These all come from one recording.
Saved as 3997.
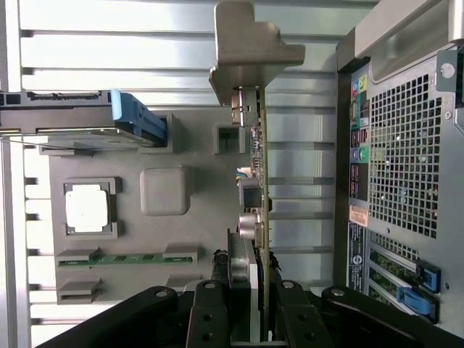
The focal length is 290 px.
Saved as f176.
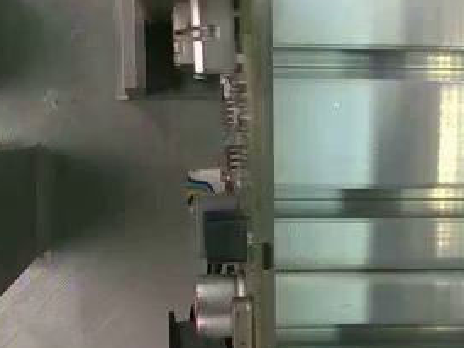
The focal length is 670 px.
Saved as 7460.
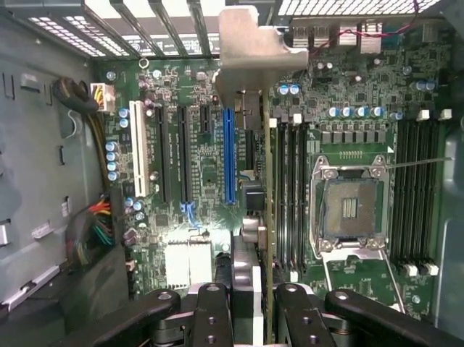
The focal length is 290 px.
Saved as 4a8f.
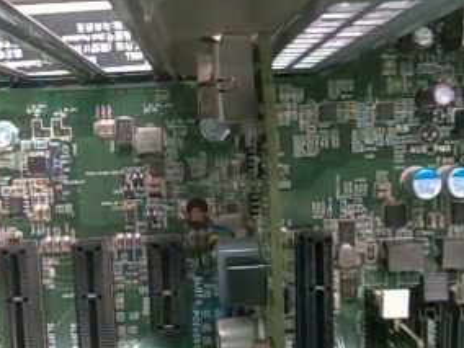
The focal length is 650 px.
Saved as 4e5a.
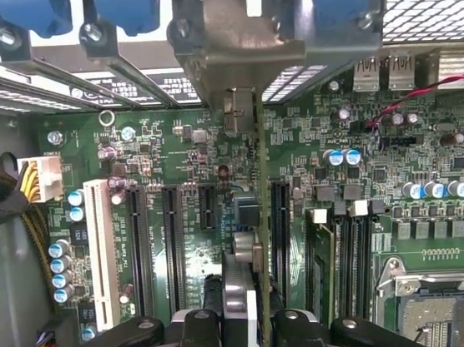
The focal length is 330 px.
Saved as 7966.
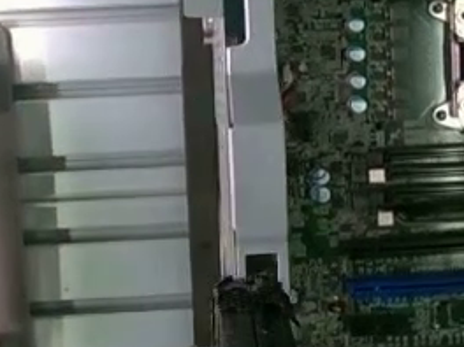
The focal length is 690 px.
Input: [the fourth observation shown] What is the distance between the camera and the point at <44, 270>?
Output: The estimated depth of the point at <44, 270> from the camera is 7.0 in.
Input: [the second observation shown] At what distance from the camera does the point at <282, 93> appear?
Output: The point at <282, 93> has a depth from the camera of 7.5 in.
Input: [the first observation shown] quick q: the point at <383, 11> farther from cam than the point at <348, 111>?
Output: No
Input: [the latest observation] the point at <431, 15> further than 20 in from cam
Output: No
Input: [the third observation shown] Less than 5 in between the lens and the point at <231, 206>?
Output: No
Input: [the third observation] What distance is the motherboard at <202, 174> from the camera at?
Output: Relative to the camera, the motherboard at <202, 174> sits at a depth of 10.6 in.
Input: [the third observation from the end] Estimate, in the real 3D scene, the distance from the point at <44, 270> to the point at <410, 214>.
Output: The real-world distance between the point at <44, 270> and the point at <410, 214> is approximately 4.1 in.
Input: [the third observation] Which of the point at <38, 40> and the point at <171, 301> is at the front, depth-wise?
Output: When the point at <38, 40> and the point at <171, 301> are compared by distance to the camera, the closer is the point at <171, 301>.
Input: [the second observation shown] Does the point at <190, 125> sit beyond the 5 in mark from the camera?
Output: Yes
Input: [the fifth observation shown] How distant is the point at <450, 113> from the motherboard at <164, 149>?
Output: The direct distance between the motherboard at <164, 149> and the point at <450, 113> works out to 6.4 in.
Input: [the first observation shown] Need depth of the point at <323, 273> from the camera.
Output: The range from the camera to the point at <323, 273> is 12.9 in.
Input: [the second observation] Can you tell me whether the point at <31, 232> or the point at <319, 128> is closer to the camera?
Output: For the point at <31, 232> versus the point at <319, 128>, closer to the camera is the point at <31, 232>.
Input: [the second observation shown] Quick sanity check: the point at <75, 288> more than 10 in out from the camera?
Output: No
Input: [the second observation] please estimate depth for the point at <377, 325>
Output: The estimated depth of the point at <377, 325> from the camera is 7.8 in.
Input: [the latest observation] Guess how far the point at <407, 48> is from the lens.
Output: The point at <407, 48> sits 13.9 in from the camera.
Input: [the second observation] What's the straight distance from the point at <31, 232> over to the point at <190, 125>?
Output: Straight-line distance, the point at <31, 232> to the point at <190, 125>: 2.0 in.
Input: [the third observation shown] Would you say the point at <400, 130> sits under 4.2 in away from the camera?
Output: No
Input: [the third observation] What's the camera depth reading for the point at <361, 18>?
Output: The depth of the point at <361, 18> is 8.7 in.
